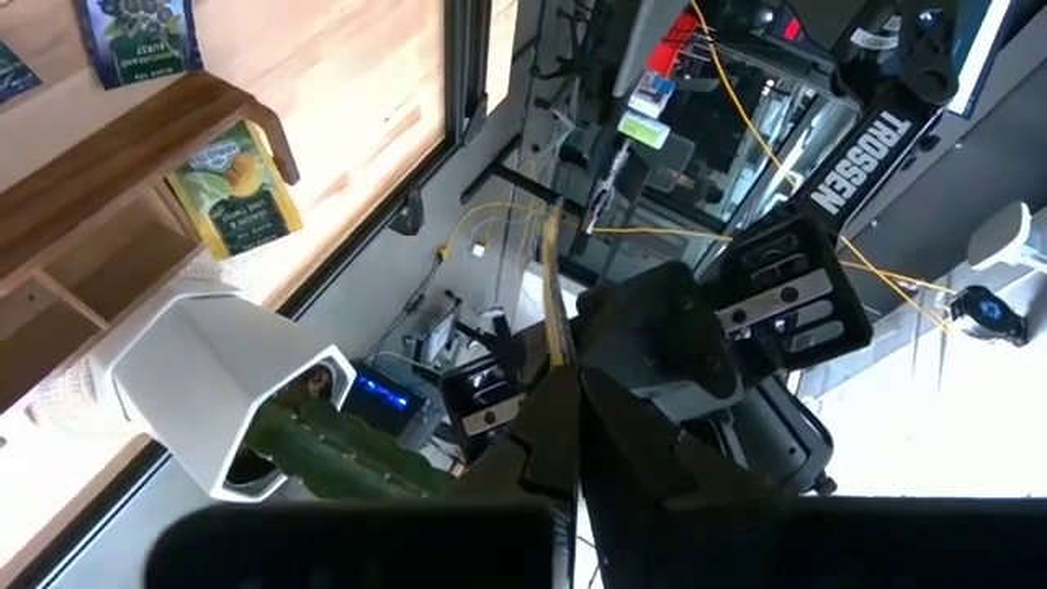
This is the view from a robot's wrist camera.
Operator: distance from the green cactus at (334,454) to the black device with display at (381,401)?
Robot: 108.7in.
